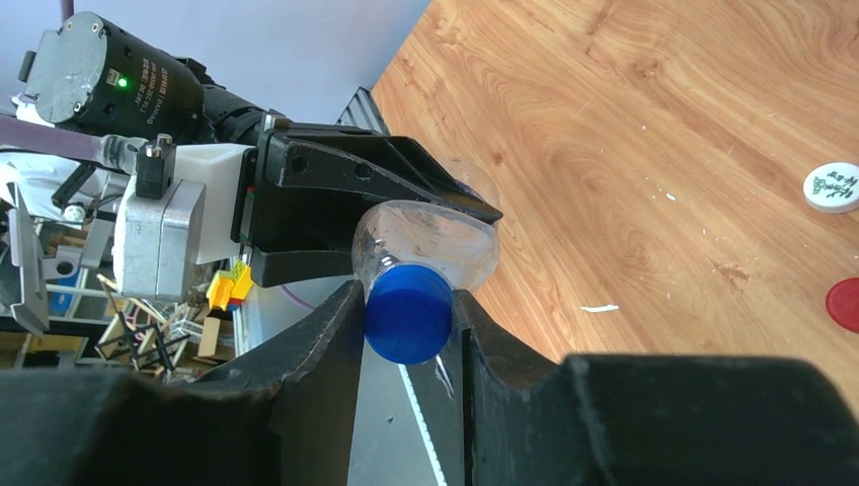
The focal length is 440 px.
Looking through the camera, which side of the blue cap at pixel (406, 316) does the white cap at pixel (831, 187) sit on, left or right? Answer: right
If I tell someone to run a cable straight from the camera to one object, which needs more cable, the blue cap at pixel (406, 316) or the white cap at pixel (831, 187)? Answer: the white cap
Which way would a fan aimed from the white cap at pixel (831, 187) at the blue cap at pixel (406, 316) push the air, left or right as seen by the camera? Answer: left
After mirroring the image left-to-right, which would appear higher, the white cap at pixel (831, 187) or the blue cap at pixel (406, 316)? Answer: the white cap
